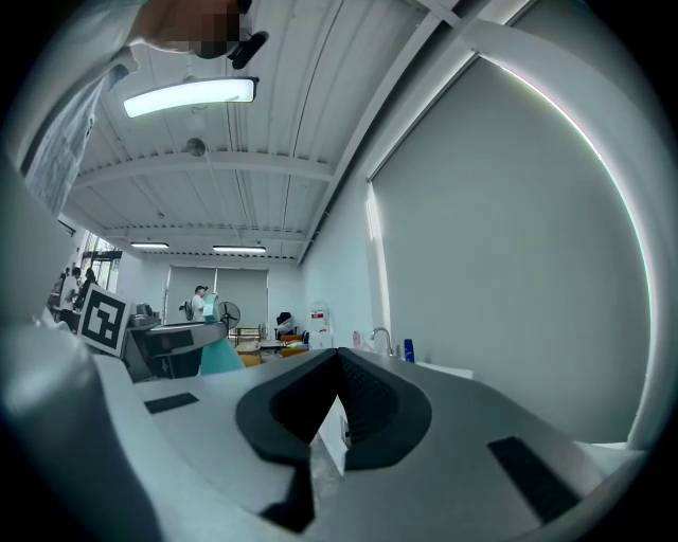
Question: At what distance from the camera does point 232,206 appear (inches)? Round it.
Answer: Around 98 inches.

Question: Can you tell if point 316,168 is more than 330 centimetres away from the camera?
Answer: nope

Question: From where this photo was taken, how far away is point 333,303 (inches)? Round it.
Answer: Point 333,303 sits about 90 inches away.

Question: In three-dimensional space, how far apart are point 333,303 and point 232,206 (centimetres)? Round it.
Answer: 247 centimetres or so.

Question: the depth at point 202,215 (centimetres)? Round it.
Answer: The camera is 257 centimetres from point 202,215.

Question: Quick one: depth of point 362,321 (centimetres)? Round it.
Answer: 146 centimetres.

